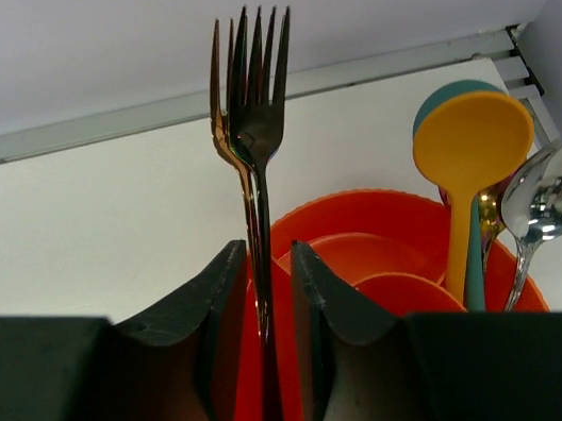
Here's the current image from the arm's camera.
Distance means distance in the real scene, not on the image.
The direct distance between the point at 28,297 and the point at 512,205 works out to 0.291 meters.
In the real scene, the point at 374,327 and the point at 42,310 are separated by 0.272 meters, point to point.
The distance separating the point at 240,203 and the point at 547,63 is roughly 0.281 meters.
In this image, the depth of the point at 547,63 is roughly 0.347 meters.
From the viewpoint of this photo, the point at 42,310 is 0.276 meters away.
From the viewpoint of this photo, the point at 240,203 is 0.298 meters away.
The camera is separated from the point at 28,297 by 0.279 meters.
